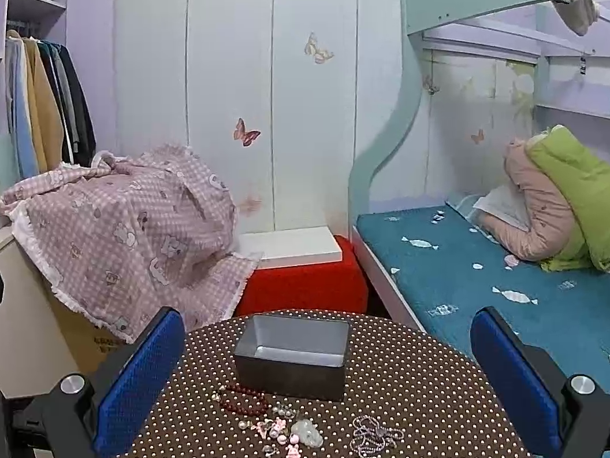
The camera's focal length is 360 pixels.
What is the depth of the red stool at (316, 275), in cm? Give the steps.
Actual size ≈ 48.4 cm
Edge pixels: (251, 277), (363, 274)
Apparent size = sqrt((363 - 251)^2 + (277 - 274)^2) = 112 px
Distance = focal length * actual size / apparent size = 360 * 48.4 / 112 = 155.6 cm
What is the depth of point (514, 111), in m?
1.820
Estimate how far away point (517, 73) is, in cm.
174.4
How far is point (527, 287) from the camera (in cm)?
114.0
